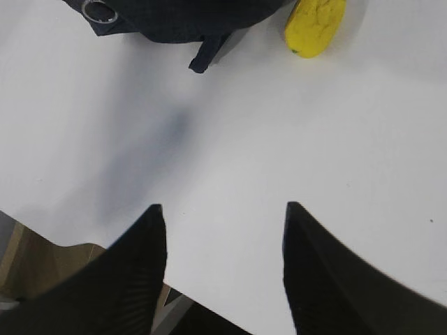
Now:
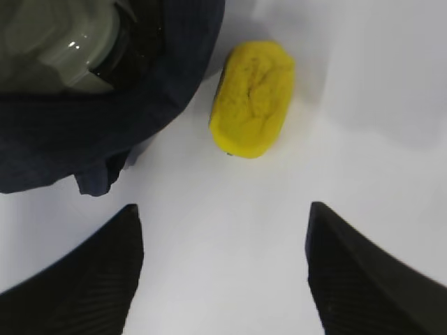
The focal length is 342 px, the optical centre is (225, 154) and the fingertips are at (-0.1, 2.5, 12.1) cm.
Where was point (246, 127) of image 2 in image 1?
[310, 31]
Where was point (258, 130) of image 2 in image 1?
[318, 35]
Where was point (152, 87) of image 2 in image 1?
out of view
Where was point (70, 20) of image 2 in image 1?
out of view
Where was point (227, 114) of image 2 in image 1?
[299, 21]
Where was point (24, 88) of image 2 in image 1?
out of view
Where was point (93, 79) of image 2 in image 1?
out of view
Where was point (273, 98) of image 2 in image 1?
[331, 15]
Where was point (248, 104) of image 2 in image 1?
[315, 15]
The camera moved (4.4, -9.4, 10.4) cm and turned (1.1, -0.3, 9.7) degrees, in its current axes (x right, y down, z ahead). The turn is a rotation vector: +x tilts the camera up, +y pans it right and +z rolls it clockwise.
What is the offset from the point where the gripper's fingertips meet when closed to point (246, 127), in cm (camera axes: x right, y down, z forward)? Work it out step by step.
Match in image 1: (310, 31)
Lens distortion: small
Corrected for the turn = (310, 31) rotated by (-1.1, 0.3, -9.7) degrees = (290, 26)
Parallax in y = 26 - 127 = -101 px
Pixels from centre = 26 - 154 = -128 px
Depth = (focal length * move down - pixels from centre * move ahead) / parallax = (342 * (-9.4) - (-128) * 10.4) / (-101) = (-3214.8 - (-1331.2)) / (-101) = -1883.6 / (-101) = 18.6 cm
Right of the camera = (x - centre x) * depth / focal length = (246 - 225) * 18.6 / 342 = 1.1 cm
Down from the camera = (y - centre y) * depth / focal length = (127 - 154) * 18.6 / 342 = -1.5 cm
From the fingertips = (right, down, depth) - fingertips = (1.1, -1.5, 18.6) - (-0.1, 2.5, 12.1) = (1.2, -4.0, 6.5) cm
Would closing now pinch that exact spot? no
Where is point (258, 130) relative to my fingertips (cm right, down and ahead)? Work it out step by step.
Match in image 1: (318, 35)
Lens distortion: small
Corrected for the turn = (318, 35) rotated by (-1.1, 0.3, -9.7) degrees = (299, 28)
Parallax in y = 28 - 130 = -102 px
Pixels from centre = 28 - 154 = -126 px
Depth = (focal length * move down - pixels from centre * move ahead) / parallax = (342 * (-9.4) - (-126) * 10.4) / (-102) = (-3214.8 - (-1310.4)) / (-102) = -1904.4 / (-102) = 18.7 cm
Right of the camera = (x - centre x) * depth / focal length = (258 - 225) * 18.7 / 342 = 1.8 cm
Down from the camera = (y - centre y) * depth / focal length = (130 - 154) * 18.7 / 342 = -1.3 cm
From the fingertips = (right, down, depth) - fingertips = (1.8, -1.3, 18.7) - (-0.1, 2.5, 12.1) = (1.9, -3.8, 6.6) cm
Would closing now pinch that exact spot? no
